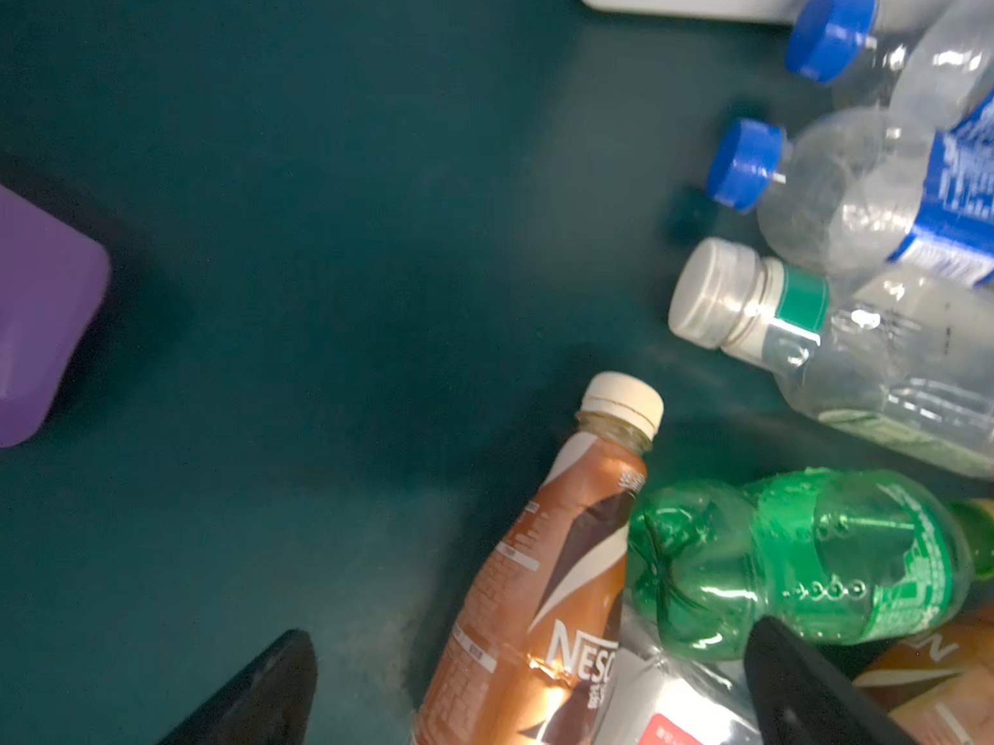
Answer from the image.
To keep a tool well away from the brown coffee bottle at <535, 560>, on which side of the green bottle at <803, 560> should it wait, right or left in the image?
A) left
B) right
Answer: B
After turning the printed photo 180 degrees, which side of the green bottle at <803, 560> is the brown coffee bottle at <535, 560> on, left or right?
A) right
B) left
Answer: A
